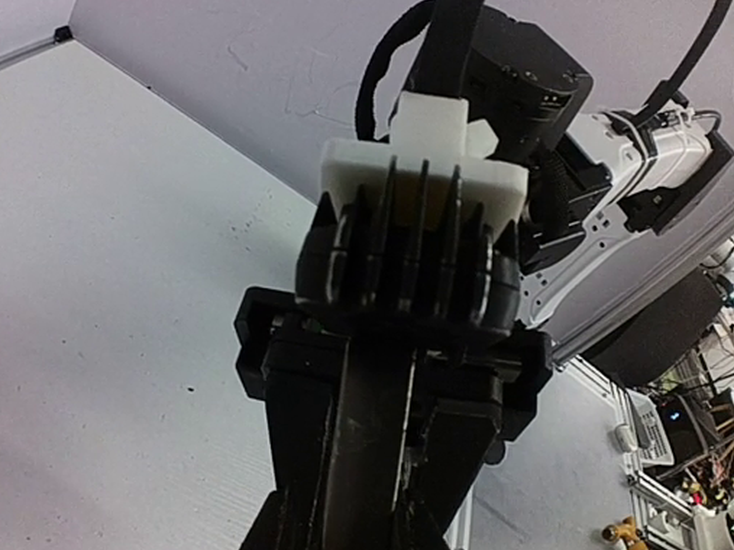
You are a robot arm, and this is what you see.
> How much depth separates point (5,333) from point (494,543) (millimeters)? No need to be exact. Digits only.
185
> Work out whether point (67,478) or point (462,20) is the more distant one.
point (67,478)
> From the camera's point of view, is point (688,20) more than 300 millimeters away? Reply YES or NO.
YES
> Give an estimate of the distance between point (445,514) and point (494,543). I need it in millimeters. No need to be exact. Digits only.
494
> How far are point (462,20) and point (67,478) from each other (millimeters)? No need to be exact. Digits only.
397
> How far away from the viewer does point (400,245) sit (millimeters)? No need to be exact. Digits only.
76
